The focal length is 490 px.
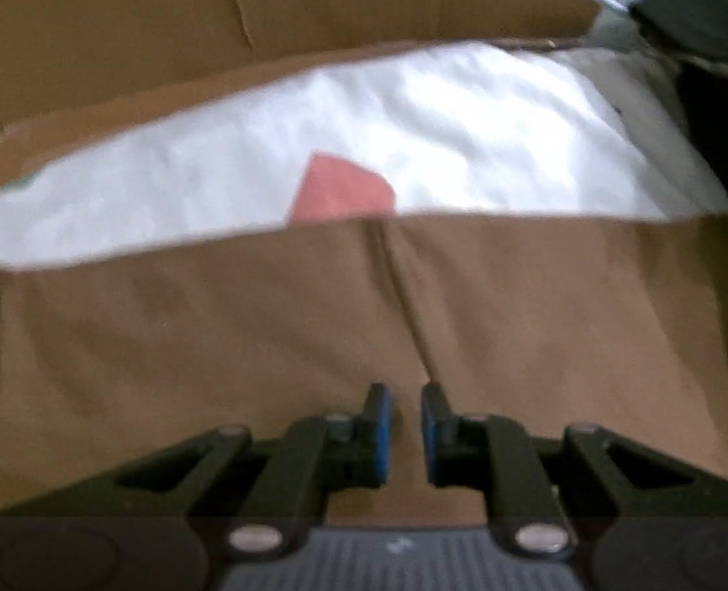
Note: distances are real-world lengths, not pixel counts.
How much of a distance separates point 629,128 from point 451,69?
102 millimetres

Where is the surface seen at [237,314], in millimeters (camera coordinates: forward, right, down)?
(192, -51, 8)

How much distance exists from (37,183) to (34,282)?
75mm

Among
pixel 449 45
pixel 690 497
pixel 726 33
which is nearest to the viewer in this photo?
pixel 690 497

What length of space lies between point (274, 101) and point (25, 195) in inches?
6.23

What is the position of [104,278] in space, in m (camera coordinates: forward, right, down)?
(0.198, -0.117, -0.007)

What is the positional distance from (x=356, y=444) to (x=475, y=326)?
102 millimetres

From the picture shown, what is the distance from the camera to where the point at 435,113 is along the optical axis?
223 millimetres

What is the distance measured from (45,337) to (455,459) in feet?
0.617

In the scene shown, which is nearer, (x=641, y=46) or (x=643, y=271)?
(x=643, y=271)

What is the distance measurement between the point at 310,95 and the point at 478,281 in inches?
5.06

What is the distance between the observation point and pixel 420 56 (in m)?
0.234

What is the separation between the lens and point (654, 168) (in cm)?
21.2

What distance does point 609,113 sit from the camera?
0.227 metres

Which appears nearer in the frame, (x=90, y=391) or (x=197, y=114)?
(x=90, y=391)

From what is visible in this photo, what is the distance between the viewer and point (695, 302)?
18.7 cm

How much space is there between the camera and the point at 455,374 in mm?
181

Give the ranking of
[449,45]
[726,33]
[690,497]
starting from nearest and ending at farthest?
[690,497], [726,33], [449,45]

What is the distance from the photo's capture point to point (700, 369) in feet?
0.583

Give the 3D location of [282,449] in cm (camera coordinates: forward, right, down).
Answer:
(8.7, -1.5, 2.8)

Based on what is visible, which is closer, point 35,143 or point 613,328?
point 613,328

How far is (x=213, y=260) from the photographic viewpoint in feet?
0.656

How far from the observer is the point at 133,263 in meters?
0.200
